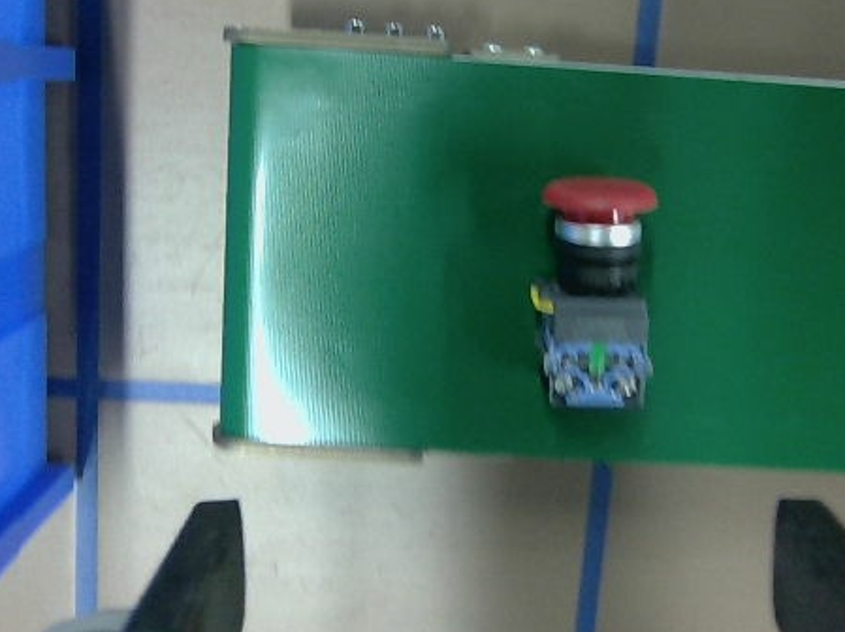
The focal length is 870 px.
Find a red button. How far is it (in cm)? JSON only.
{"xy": [584, 200], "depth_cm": 30.6}
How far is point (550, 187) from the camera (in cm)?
31.6
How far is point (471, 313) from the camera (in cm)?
32.3
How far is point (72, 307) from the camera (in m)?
0.391
